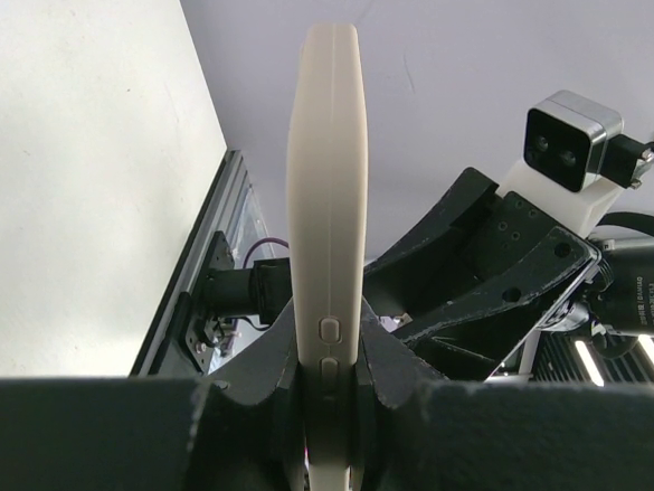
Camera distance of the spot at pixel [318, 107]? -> Estimated at 2.7 inches.
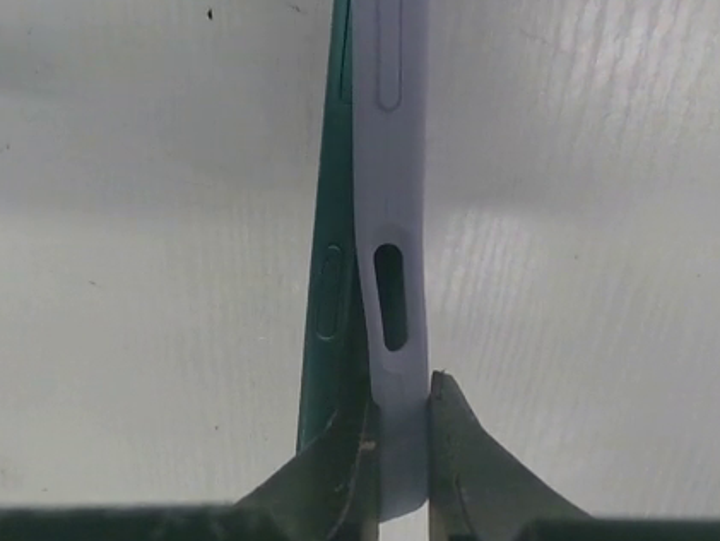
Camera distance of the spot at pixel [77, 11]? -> Estimated at 7.4 inches.
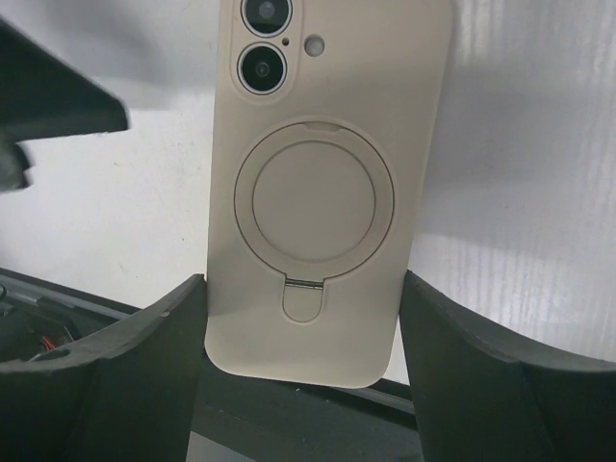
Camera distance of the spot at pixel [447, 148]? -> Estimated at 5.7 inches.
